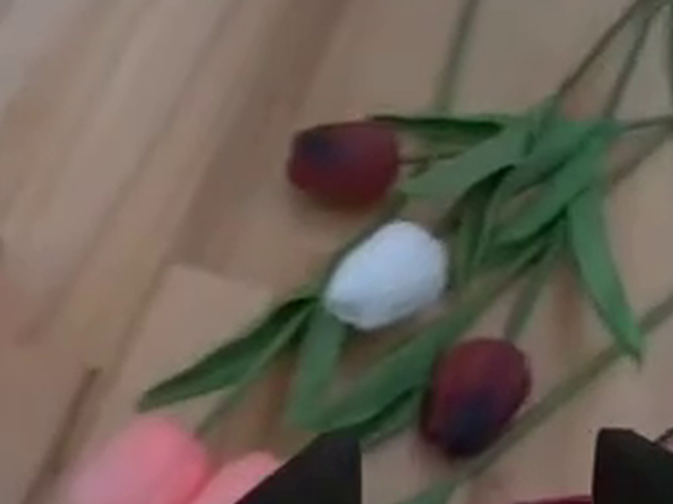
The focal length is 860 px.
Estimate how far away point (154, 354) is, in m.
0.323
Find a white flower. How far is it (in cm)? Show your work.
Position in the image: (386, 286)
Edges: (338, 318), (438, 240)
Size in pixels = sqrt((438 - 338)^2 + (318 - 240)^2) = 127 px
Real size ≈ 4.8 cm
Depth = focal length * real size / size in pixels = 860 * 4.8 / 127 = 32.5 cm
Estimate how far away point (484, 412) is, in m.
0.307
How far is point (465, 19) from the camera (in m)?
0.428
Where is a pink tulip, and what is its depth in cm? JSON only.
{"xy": [141, 478], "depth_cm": 28.1}
